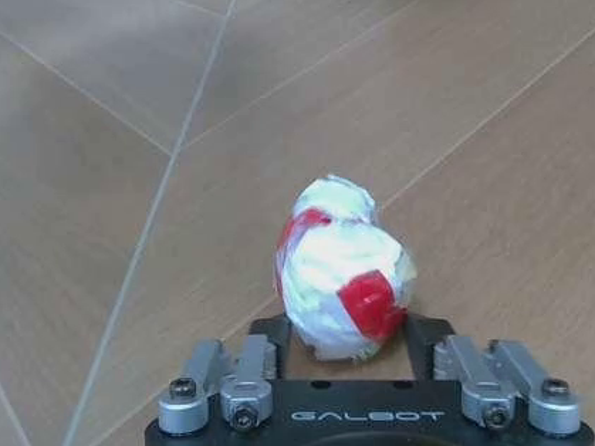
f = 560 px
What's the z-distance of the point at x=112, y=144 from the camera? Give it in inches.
15.0 inches
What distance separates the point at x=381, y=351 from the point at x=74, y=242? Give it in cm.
18.9 centimeters
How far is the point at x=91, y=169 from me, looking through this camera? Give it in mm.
364 millimeters
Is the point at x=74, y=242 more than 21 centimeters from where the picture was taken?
yes
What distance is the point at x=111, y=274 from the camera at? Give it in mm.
291 millimeters
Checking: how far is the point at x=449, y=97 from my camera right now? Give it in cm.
33.9 centimeters
